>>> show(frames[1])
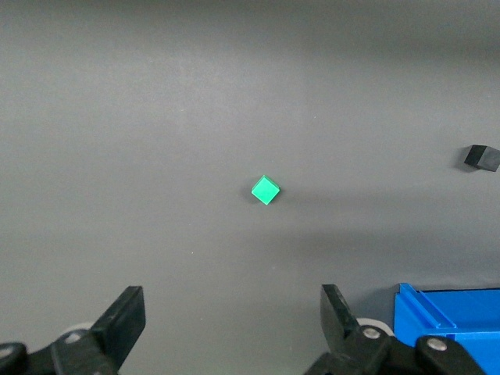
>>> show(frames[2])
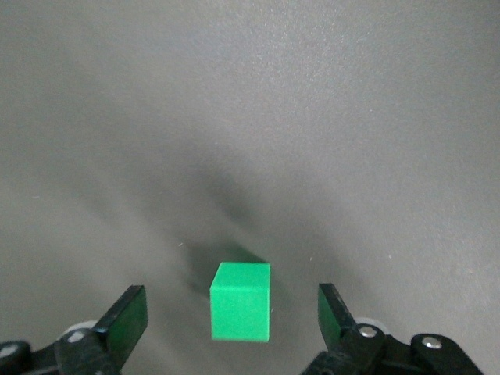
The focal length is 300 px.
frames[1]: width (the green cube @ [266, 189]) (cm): 4.1
